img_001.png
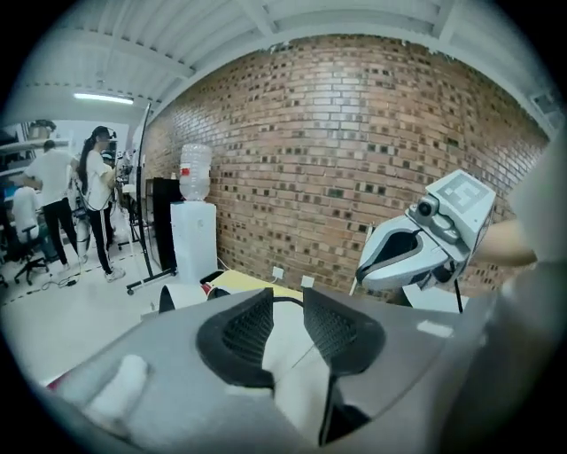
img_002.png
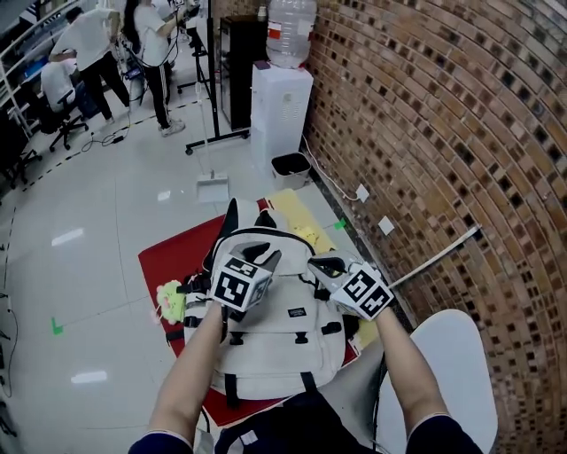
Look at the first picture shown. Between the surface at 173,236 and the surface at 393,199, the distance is 164.8 cm.
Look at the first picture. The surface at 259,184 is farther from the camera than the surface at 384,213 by 28.8 cm.
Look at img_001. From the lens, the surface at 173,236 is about 96.3 cm away.
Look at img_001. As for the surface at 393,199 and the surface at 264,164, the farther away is the surface at 264,164.
